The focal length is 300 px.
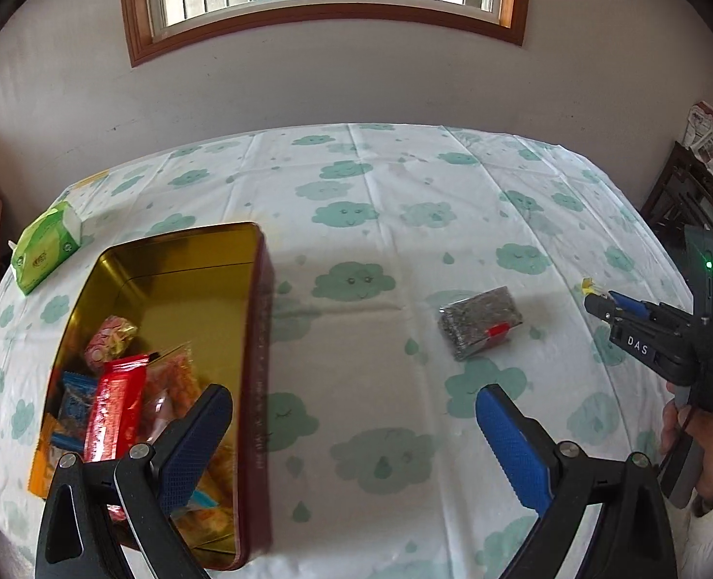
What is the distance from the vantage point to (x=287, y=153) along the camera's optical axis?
40.3 cm

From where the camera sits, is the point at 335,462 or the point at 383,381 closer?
the point at 335,462

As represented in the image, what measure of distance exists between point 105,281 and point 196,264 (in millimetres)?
100

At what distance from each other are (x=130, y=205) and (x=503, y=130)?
1.37 meters

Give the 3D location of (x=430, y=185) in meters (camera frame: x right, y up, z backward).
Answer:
(0.092, 0.131, -0.350)

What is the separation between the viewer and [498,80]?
90.0 cm

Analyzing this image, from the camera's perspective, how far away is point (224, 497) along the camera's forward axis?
12.6cm

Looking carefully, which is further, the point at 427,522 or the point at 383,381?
the point at 383,381

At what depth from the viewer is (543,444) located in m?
0.06

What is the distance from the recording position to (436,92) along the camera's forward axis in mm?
958

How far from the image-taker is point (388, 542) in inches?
5.06

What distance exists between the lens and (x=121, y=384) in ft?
0.46

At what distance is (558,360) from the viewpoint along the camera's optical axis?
0.20m

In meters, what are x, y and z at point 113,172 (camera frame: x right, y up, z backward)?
(-0.510, 0.254, -0.437)

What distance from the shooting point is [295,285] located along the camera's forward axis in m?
0.25

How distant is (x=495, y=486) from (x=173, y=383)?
220 millimetres

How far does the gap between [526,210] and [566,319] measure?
16.5cm

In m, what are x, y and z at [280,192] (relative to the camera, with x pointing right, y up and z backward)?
(-0.090, 0.117, -0.337)

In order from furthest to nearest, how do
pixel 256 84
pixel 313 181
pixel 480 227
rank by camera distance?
pixel 256 84 > pixel 313 181 > pixel 480 227

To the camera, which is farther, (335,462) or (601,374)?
(601,374)

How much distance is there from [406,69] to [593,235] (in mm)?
955

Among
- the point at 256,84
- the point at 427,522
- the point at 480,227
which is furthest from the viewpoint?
the point at 256,84

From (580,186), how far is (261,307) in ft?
1.79
